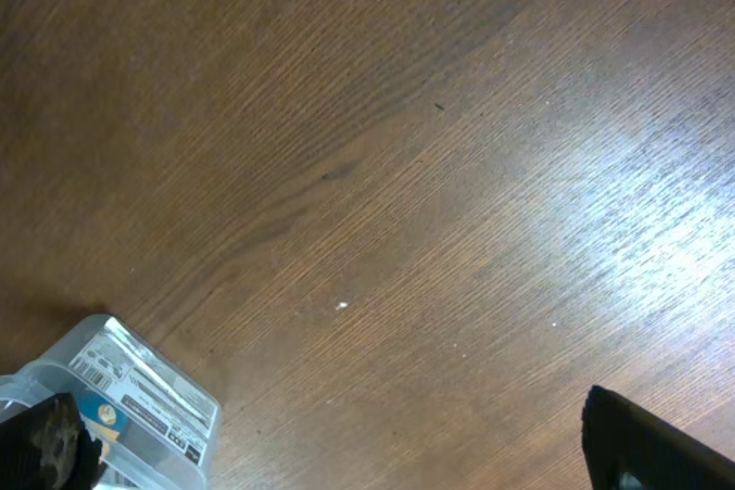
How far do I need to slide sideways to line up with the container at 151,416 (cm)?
left 9.2

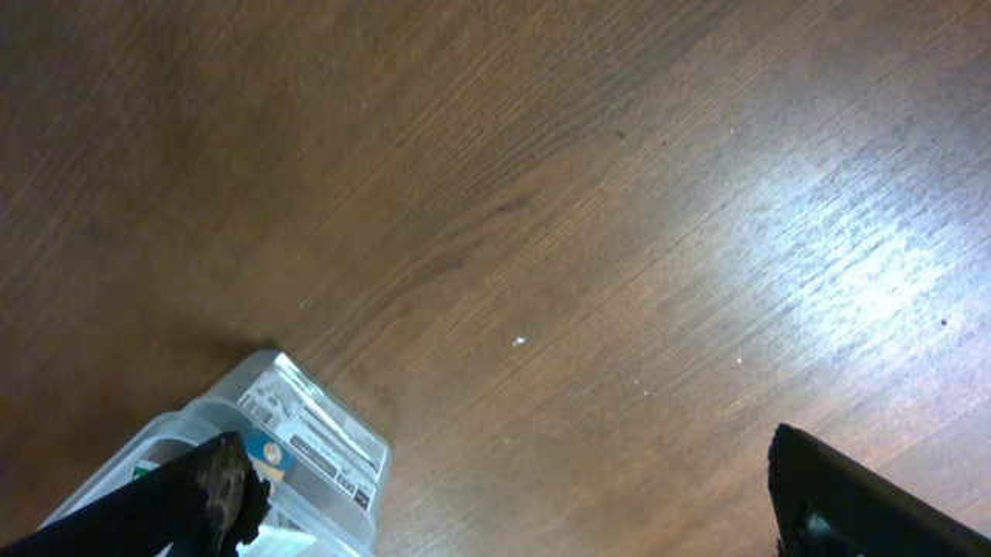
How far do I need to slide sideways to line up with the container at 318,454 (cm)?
left 9.3

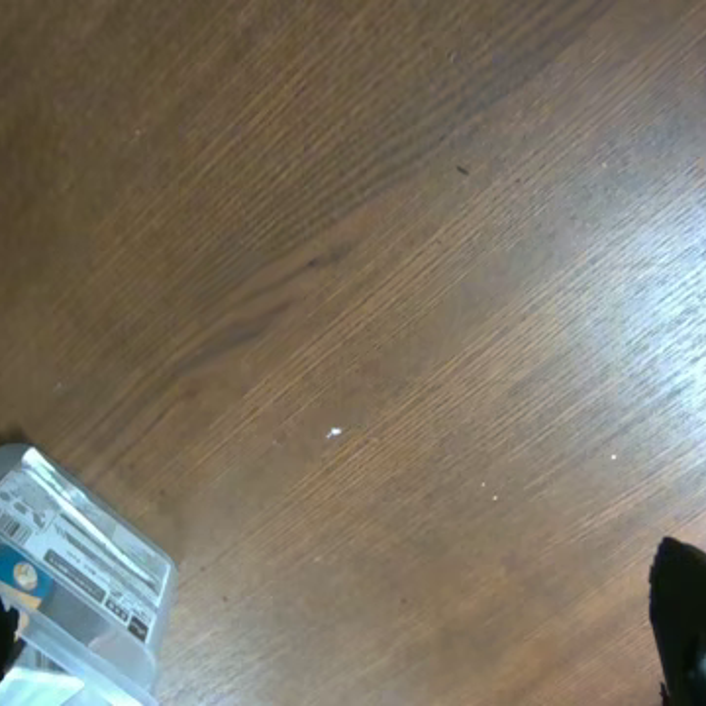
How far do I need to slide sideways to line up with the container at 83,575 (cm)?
left 9.2

